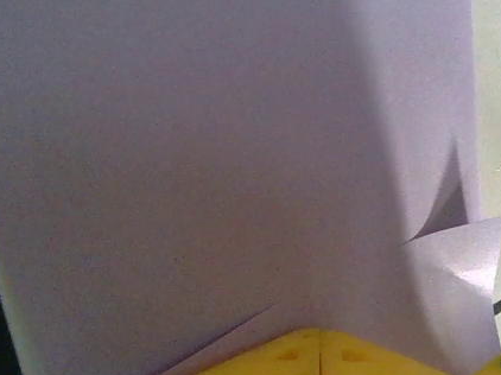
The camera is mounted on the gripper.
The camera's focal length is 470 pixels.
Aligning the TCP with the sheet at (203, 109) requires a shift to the left.
